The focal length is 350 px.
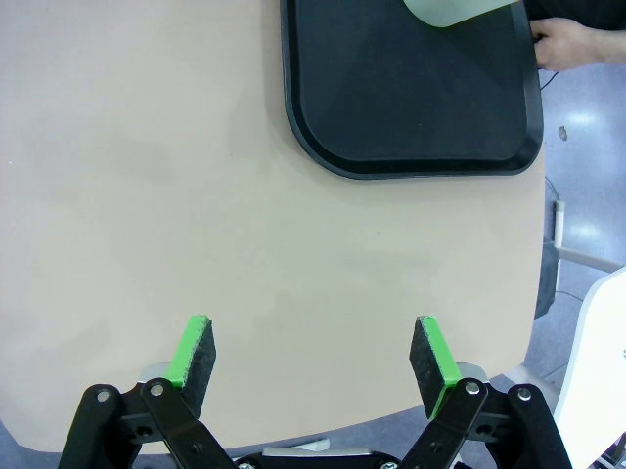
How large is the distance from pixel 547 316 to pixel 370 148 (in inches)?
63.13

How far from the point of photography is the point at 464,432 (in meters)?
0.073

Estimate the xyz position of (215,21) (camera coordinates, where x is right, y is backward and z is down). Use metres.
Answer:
(-0.074, -0.224, -0.168)

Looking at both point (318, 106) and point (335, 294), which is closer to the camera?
point (318, 106)

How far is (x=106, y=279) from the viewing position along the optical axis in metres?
0.238

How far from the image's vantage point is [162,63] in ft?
0.725

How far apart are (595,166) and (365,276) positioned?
70.75 inches

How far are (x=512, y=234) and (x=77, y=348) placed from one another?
425 millimetres

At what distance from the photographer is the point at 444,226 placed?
1.006 ft

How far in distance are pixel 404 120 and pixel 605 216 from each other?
75.36 inches

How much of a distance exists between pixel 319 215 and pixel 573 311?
182.7cm

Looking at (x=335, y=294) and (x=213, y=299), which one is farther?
(x=335, y=294)

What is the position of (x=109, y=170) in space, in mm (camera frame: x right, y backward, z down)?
(-150, -225, -53)

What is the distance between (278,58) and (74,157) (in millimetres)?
171

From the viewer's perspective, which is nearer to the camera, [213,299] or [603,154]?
[213,299]

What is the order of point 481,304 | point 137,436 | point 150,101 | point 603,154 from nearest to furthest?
point 137,436
point 150,101
point 481,304
point 603,154

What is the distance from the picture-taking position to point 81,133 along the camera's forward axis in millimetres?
214

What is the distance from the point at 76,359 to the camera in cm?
23.9

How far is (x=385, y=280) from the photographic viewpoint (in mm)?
301

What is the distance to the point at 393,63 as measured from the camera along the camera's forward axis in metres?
0.262

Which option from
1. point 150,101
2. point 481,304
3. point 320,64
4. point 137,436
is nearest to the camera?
point 137,436

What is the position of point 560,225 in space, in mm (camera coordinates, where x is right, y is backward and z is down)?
(1082, -1286, -75)

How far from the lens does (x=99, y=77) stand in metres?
0.209
